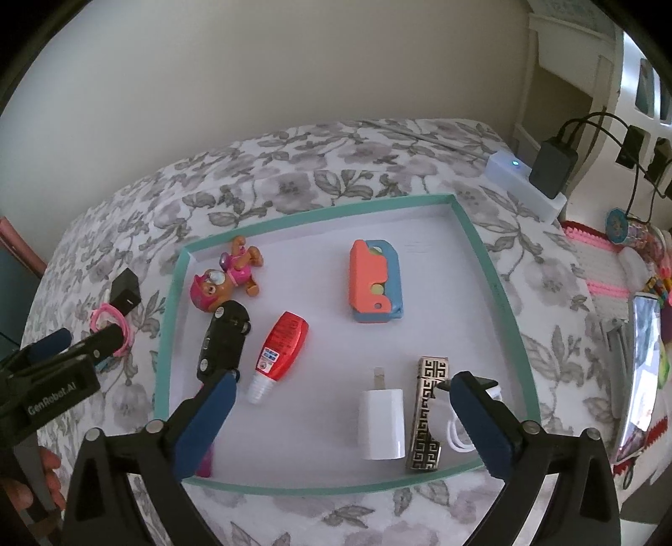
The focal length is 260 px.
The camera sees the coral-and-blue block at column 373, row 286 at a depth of 0.20 meters.
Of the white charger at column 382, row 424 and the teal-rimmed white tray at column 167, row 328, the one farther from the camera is the teal-rimmed white tray.
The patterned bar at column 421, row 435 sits 0.15 meters from the camera.
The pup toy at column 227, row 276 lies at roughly 0.21 meters from the camera.
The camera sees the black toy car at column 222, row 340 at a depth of 0.19 meters.
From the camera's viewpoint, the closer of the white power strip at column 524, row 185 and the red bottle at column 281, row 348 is the red bottle.
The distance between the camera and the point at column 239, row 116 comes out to 0.39 meters.
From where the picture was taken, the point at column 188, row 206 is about 0.32 meters away.
